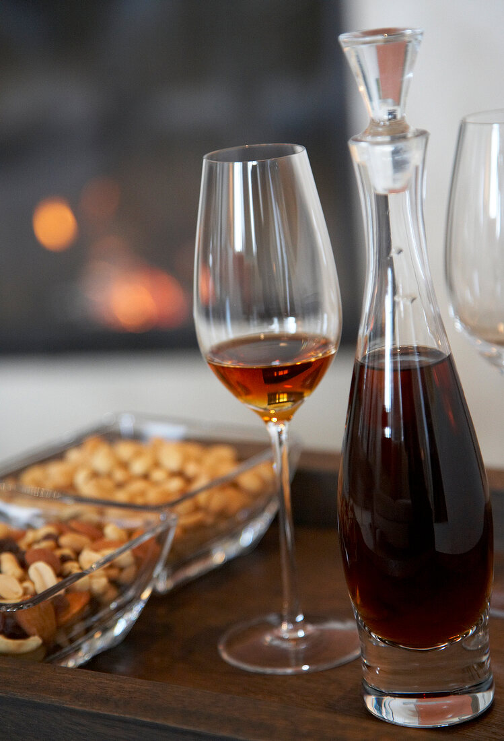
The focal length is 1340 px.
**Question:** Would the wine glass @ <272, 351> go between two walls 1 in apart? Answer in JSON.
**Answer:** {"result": false}

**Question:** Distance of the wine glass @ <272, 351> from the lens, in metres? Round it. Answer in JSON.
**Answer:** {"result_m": 0.66}

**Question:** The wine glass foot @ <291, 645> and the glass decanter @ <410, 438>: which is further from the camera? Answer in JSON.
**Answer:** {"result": "wine glass foot"}

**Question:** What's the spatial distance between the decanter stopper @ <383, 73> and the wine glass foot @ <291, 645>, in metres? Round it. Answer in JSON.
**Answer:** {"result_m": 0.29}

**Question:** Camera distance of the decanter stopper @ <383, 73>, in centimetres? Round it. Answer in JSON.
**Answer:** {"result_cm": 54}

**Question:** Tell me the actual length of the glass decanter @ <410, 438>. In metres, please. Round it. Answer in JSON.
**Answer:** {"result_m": 0.29}

